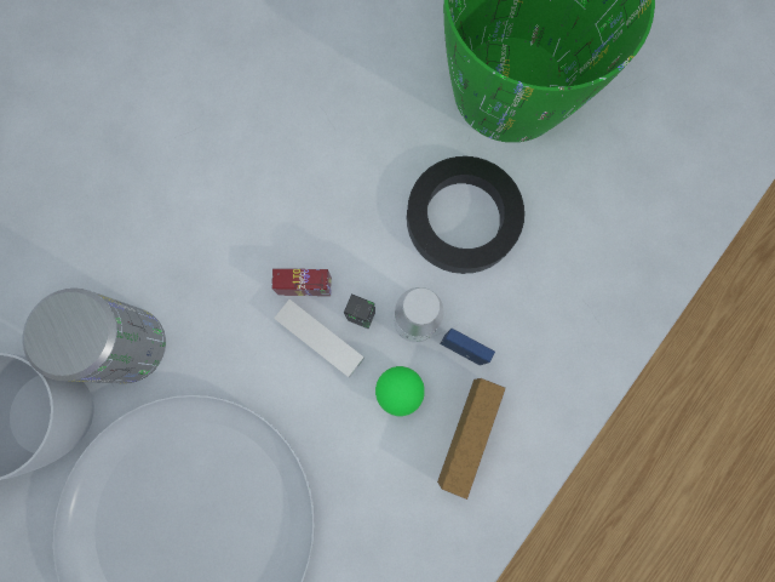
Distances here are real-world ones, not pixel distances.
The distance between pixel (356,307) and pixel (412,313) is 6 centimetres.
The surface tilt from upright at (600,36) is 10°.
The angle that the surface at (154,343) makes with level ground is 90°.
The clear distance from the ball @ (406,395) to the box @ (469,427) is 4 centimetres.
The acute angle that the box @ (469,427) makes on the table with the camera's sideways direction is 69°.
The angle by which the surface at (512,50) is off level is 0°.
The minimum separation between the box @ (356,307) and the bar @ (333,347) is 2 centimetres.
